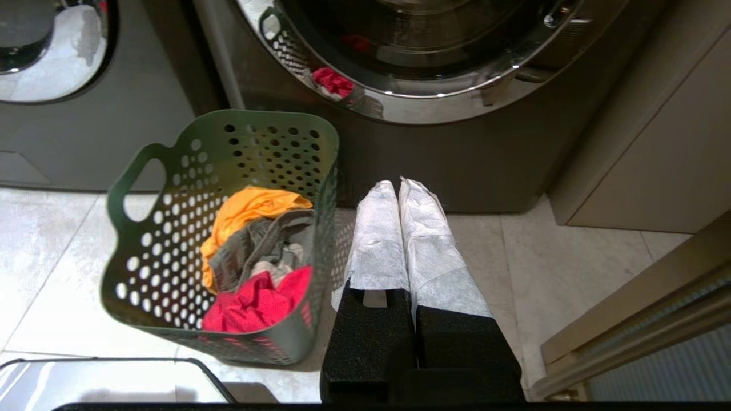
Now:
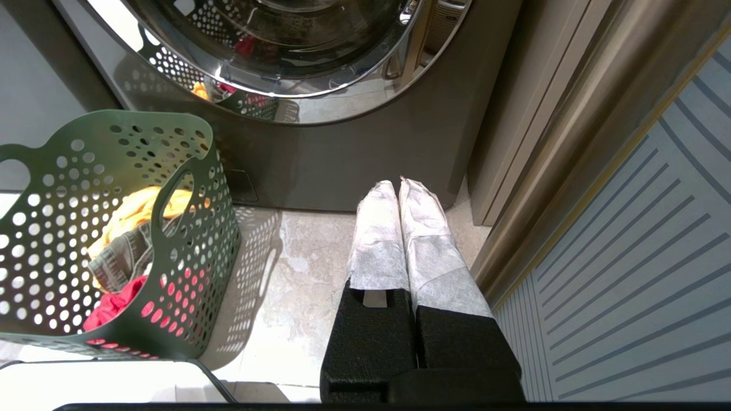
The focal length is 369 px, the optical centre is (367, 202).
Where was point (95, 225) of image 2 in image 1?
[204, 224]
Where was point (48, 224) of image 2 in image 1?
[176, 222]
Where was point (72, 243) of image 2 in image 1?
[190, 242]
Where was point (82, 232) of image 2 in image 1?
[197, 231]
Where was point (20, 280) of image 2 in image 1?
[156, 278]
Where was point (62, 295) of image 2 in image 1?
[183, 294]
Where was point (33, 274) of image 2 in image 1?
[165, 272]
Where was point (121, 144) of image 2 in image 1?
[231, 143]
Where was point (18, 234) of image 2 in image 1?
[157, 232]
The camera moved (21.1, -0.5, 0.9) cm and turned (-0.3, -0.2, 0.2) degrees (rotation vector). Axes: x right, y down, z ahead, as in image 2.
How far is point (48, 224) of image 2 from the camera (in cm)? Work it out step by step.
Match in image 1: (176, 222)
Lens distortion: small
With the camera's turn undone = (176, 222) rotated by (0.3, 0.2, -0.2) degrees = (178, 221)
Shift in x = 178 - 48 = 130 px
Pixels from centre = 178 - 367 = -189 px
Depth = (focal length * move right - pixels from centre * move ahead) / shift = (369 * 21.1 - (-189) * 0.9) / 130 = (7785.9 - (-170.1)) / 130 = 7956 / 130 = 61.2 cm
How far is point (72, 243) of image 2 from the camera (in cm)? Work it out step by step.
Match in image 1: (190, 242)
Lens distortion: small
With the camera's turn undone = (190, 242) rotated by (0.3, 0.2, -0.2) degrees = (192, 241)
Shift in x = 192 - 72 = 120 px
Pixels from centre = 192 - 367 = -175 px
Depth = (focal length * move right - pixels from centre * move ahead) / shift = (369 * 21.1 - (-175) * 0.9) / 120 = (7785.9 - (-157.5)) / 120 = 7943.4 / 120 = 66.2 cm
